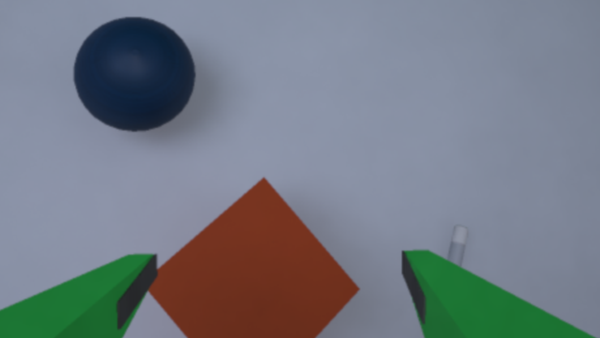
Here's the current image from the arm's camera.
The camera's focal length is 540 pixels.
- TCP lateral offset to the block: left: 1.4cm
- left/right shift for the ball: left: 6.7cm
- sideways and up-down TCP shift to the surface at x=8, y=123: left: 13.7cm, up: 2.9cm
